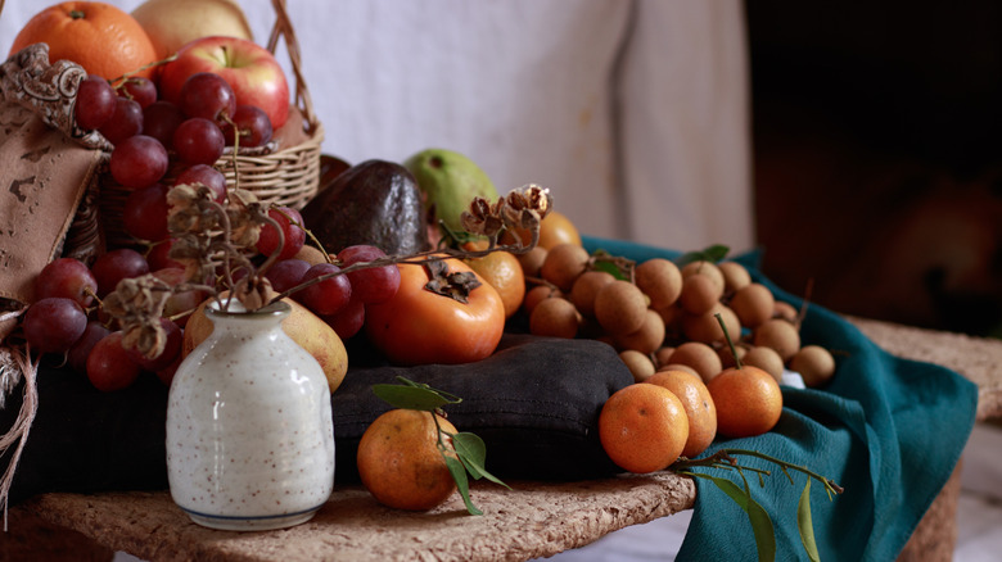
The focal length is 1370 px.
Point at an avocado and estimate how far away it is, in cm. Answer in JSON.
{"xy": [370, 211], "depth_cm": 81.7}
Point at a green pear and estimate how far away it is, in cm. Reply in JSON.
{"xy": [448, 184], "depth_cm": 98.2}
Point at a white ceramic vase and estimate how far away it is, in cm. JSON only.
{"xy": [249, 426], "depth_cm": 59.8}
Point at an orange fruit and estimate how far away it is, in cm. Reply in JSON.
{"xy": [406, 459], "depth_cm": 63.6}
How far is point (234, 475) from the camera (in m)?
0.599
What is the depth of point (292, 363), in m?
0.608
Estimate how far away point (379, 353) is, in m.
0.769
